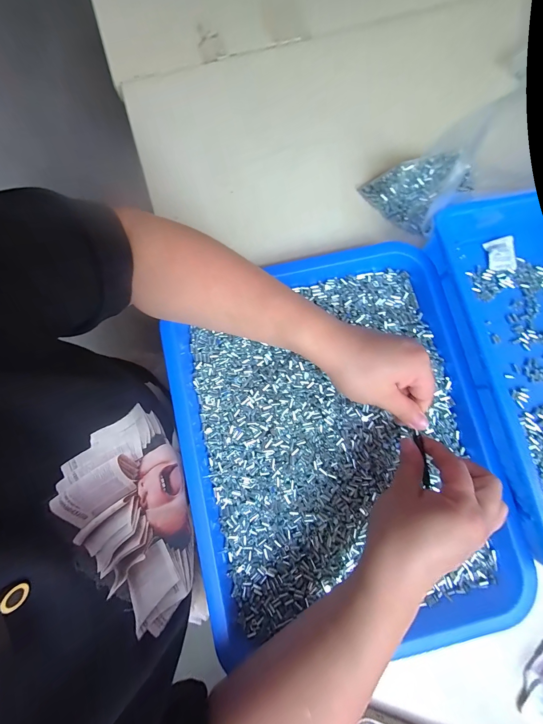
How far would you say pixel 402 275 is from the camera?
33.1cm

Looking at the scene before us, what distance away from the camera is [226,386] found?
1.023 ft

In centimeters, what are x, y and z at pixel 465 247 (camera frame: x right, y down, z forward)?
(23.0, -13.6, 34.4)

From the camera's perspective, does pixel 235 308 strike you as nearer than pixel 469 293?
Yes

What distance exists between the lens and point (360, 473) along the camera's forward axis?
11.69 inches

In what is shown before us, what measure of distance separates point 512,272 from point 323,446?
30.3 cm

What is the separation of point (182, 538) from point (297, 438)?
0.13 metres

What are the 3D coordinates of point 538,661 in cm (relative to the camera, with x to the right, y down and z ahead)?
(26.2, 29.5, 28.5)

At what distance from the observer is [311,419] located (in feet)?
0.96

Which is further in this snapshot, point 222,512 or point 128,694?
point 222,512

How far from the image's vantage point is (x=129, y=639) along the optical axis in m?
0.19

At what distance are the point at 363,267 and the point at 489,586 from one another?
34.4cm

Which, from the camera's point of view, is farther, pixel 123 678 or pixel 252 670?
pixel 252 670

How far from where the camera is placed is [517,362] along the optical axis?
32.6cm

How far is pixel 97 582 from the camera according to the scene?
17.5cm

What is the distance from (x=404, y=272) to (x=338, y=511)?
267mm

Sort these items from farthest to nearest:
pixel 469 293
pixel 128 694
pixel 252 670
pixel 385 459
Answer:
1. pixel 469 293
2. pixel 385 459
3. pixel 252 670
4. pixel 128 694

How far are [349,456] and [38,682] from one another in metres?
0.26

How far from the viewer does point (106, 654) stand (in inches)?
6.85

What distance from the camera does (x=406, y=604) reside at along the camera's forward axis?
0.21 meters

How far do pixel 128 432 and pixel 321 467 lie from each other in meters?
0.18

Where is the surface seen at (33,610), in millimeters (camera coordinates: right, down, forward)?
(-122, 127, 149)

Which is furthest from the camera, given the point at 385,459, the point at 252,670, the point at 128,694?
the point at 385,459
